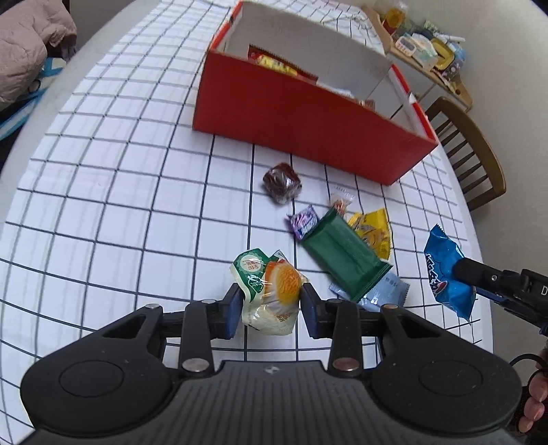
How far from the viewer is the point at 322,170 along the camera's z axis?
314 millimetres

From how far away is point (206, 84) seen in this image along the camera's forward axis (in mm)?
211

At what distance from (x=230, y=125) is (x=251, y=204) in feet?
0.306

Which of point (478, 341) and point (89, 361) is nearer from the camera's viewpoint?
point (89, 361)

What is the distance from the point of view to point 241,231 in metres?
0.243

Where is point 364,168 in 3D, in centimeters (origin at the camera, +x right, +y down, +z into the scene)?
(12.3, -7.9, 31.7)

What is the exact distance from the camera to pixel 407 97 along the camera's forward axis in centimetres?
31.0

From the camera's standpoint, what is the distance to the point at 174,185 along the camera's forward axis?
0.776 ft

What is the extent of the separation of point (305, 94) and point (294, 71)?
107mm

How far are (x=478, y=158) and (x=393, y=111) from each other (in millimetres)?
751

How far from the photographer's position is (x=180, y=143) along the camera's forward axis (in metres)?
0.258

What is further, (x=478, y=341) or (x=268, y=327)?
(x=478, y=341)

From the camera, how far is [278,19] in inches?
11.80

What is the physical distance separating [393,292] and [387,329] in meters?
0.193

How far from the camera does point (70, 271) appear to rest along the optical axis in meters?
0.169

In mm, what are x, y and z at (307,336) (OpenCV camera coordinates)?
(34, 101, 223)

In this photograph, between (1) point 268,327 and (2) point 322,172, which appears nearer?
(1) point 268,327
